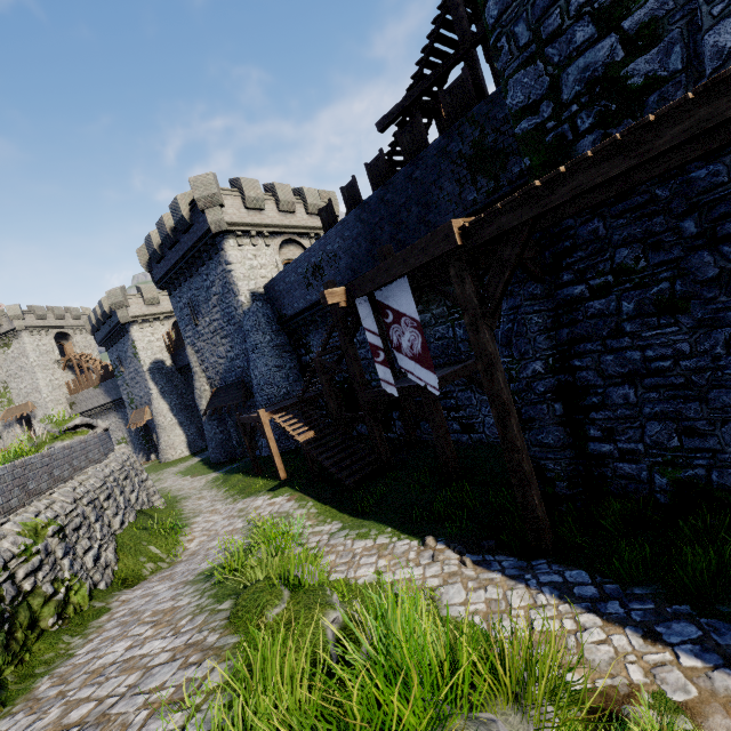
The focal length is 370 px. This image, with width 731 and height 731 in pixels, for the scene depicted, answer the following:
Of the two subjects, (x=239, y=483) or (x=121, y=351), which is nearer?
(x=239, y=483)

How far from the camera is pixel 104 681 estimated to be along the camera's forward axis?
14.1 ft

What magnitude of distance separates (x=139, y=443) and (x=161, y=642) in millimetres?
43403

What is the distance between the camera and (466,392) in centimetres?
1388

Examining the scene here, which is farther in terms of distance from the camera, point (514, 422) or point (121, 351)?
point (121, 351)

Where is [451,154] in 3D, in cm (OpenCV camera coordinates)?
(264, -646, 1120)

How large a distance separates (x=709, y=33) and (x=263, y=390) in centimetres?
2070

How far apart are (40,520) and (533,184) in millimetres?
11182

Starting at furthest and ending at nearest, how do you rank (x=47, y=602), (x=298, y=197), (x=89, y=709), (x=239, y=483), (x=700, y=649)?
(x=298, y=197) > (x=239, y=483) > (x=47, y=602) > (x=700, y=649) > (x=89, y=709)

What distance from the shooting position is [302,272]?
755 inches

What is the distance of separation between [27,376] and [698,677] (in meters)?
66.0

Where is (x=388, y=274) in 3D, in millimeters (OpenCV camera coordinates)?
(490, -1900, 7648)

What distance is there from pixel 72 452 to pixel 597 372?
1466cm

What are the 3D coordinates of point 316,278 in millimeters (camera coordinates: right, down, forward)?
(-2432, -4378, 18312)

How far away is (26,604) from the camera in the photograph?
20.8ft

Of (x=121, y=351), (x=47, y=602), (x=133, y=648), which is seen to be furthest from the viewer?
(x=121, y=351)

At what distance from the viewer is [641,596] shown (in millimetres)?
5062

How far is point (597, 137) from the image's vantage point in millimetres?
6629

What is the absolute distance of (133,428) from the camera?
41594mm

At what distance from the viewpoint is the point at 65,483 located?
33.7 ft

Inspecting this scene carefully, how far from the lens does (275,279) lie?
21469mm

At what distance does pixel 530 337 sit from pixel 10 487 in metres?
11.6
